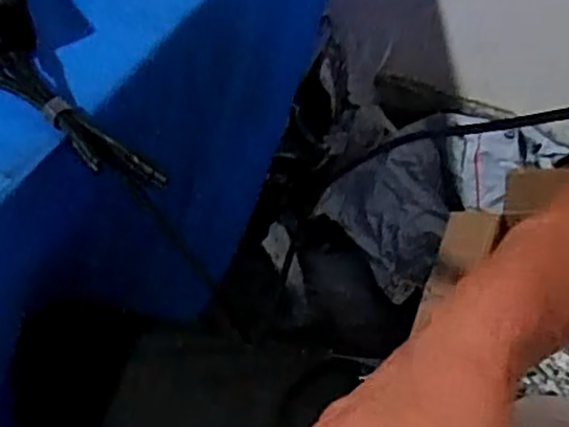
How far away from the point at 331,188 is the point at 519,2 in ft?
1.109

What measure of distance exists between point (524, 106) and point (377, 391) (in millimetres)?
782

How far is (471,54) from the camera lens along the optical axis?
3.127ft

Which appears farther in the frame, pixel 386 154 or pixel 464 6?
pixel 386 154

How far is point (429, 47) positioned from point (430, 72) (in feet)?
0.147

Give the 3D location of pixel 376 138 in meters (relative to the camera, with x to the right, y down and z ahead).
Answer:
(0.126, -0.104, 1.001)

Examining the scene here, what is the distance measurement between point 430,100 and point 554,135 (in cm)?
17.6

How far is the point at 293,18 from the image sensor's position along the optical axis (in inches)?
35.33

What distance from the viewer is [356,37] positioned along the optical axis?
3.150 ft

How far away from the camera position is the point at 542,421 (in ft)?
1.159

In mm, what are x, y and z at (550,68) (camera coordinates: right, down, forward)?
(335, -183, 934)

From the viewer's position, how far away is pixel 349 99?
982 mm

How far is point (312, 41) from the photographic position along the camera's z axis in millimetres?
921

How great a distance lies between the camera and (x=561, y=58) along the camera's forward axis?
91.8 centimetres

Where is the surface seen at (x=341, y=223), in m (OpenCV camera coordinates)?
(0.081, 0.015, 1.022)

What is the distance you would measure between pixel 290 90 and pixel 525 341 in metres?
0.706

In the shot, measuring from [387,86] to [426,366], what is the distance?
794 millimetres

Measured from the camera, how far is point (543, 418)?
0.358 m

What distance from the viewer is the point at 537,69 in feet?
3.083
